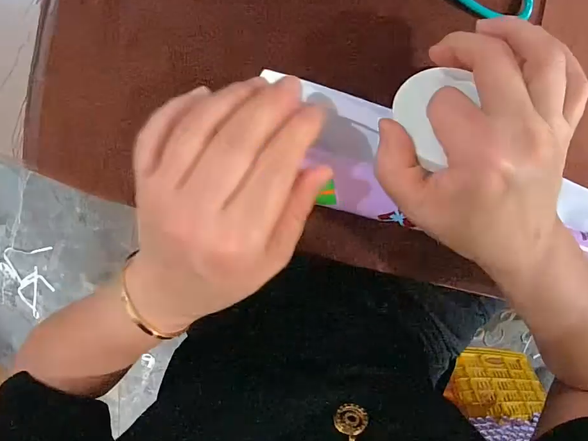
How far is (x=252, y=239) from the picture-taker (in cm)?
16.8

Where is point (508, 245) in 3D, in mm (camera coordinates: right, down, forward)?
(108, 15, 176)

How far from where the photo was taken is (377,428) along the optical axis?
48.5 cm

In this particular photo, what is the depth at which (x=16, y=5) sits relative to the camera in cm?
17.9

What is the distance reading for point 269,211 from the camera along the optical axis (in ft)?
0.553

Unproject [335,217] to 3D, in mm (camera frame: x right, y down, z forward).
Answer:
(30, -2, 288)

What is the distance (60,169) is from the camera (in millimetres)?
229

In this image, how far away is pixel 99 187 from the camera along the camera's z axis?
234 mm

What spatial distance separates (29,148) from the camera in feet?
0.727

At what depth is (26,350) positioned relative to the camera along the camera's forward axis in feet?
0.814

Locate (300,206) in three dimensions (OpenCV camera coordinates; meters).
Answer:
(0.003, -0.007, 0.182)

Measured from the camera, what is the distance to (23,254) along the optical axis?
3.784 ft
